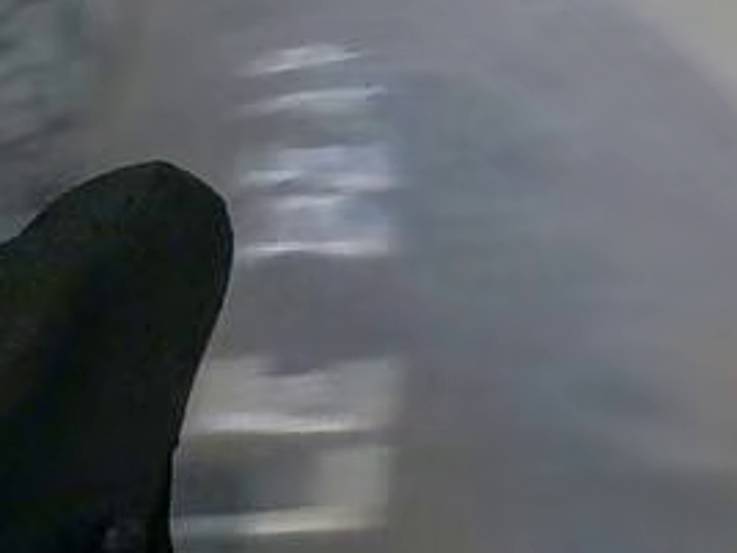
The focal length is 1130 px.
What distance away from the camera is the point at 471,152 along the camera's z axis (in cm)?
20.0

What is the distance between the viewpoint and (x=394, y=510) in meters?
0.144

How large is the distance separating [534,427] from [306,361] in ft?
0.107

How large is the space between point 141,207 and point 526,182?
0.115m

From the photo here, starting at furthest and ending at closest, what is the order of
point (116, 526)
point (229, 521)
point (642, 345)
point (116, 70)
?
point (116, 70) > point (642, 345) > point (229, 521) > point (116, 526)

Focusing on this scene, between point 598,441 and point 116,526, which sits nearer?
point 116,526

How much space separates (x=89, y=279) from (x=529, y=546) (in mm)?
82

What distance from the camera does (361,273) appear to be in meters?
0.172

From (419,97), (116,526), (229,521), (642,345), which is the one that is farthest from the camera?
(419,97)

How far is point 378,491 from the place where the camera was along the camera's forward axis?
0.146m

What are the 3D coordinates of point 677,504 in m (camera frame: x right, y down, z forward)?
(0.042, 0.031, 0.153)

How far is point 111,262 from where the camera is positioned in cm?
8.3

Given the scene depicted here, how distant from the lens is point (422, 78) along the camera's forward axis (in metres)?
0.216

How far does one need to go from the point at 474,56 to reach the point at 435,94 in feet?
0.085

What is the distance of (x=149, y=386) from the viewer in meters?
0.087

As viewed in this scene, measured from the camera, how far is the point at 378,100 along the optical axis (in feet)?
0.676

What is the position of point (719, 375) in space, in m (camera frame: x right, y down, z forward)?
(0.055, 0.016, 0.175)

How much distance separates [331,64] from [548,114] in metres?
0.045

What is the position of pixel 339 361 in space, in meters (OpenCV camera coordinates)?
(-0.003, 0.012, 0.160)

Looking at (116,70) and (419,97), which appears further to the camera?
(116,70)

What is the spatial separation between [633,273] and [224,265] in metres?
0.099

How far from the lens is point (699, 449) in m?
0.161

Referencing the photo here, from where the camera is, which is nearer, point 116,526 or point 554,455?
point 116,526
